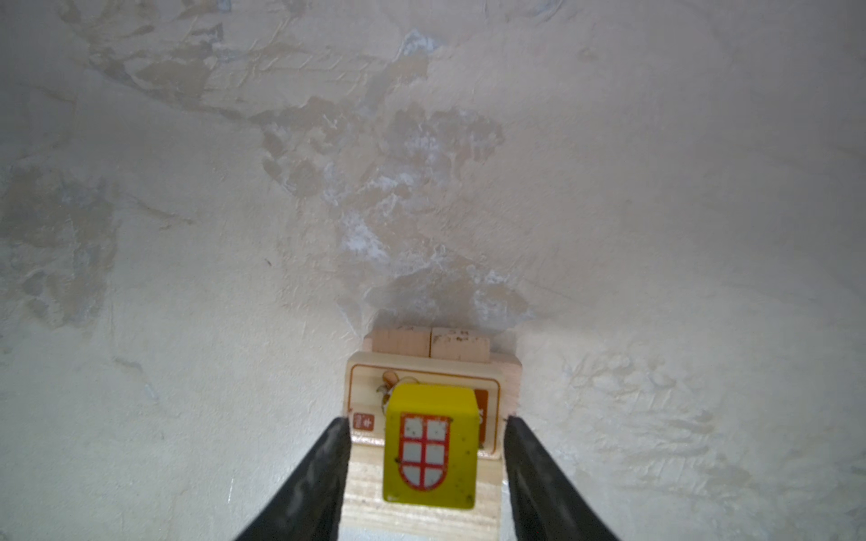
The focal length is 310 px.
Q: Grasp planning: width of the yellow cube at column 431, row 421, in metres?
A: 0.028
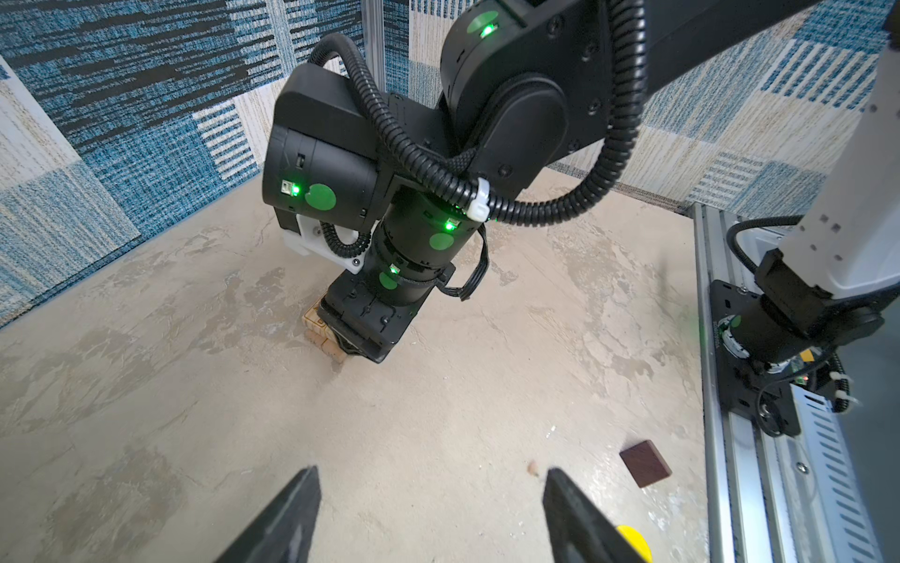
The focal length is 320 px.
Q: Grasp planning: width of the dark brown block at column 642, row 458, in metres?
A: 0.031
